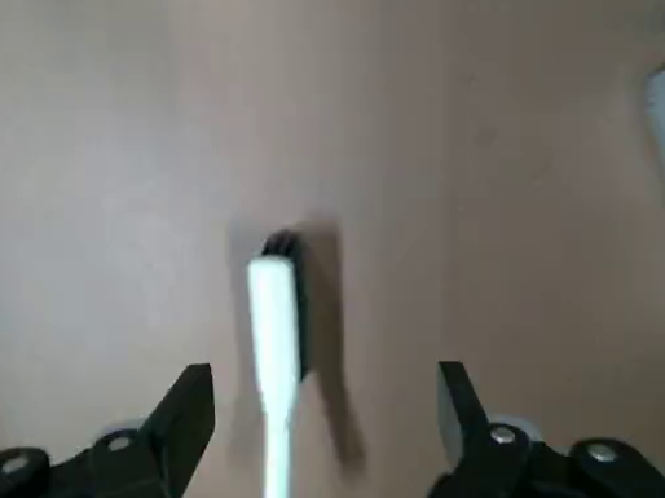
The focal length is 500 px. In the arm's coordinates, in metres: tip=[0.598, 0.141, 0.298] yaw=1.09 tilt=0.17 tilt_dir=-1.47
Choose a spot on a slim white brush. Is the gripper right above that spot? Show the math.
Slim white brush: at (272, 287)
Spot straight below the gripper: (394, 193)
Error right in the picture ~ -0.098 m
Error up in the picture ~ -0.073 m
Picture right, in the arm's axes = (cos(yaw), sin(yaw)) = (cos(1.09), sin(1.09)) = (0.462, 0.887)
Picture up, in the arm's axes = (-sin(yaw), cos(yaw)) = (-0.887, 0.462)
Move = error right * picture right + error up * picture up = -0.098 * (0.462, 0.887) + (-0.073) * (-0.887, 0.462) = (0.019, -0.121) m
Target = tip + move = (0.598, 0.141) + (0.019, -0.121) = (0.617, 0.020) m
Length of the move = sqrt(0.019**2 + (-0.121)**2) = 0.122 m
Lined up (within 0.02 m)? 0.122 >= 0.02, so no
